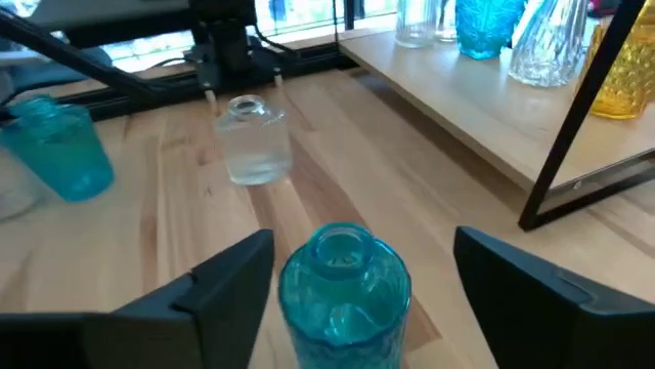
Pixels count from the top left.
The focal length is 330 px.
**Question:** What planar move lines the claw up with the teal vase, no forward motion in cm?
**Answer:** About 0.7cm left and 3.4cm down.

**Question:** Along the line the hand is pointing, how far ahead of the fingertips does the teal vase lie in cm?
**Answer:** Looks like 1.7cm.

